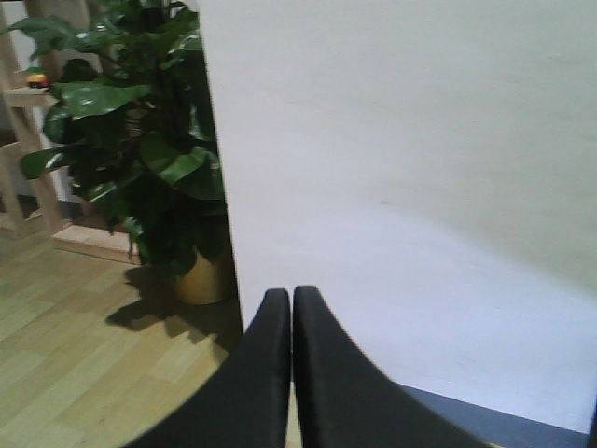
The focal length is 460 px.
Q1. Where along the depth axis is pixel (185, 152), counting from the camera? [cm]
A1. 137.9 centimeters

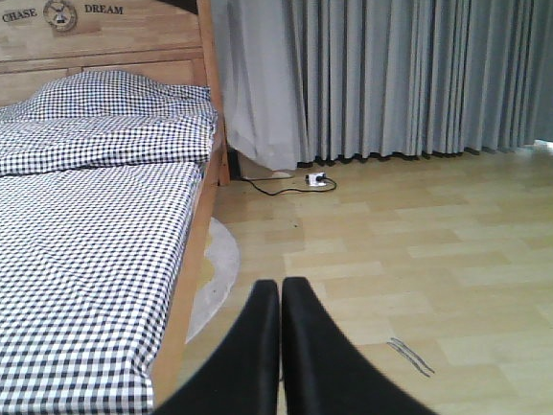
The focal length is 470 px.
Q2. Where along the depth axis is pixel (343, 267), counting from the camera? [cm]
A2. 190.3 centimeters

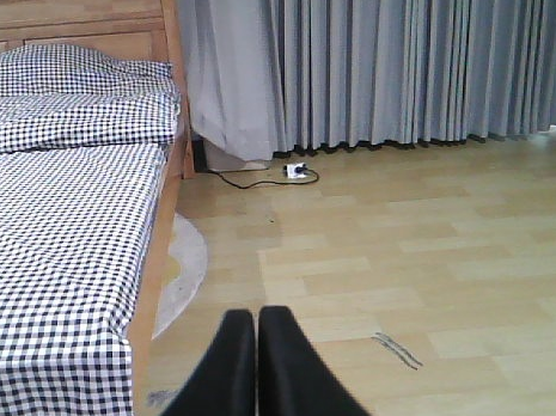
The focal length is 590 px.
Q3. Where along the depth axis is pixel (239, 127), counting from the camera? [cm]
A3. 294.0 centimeters

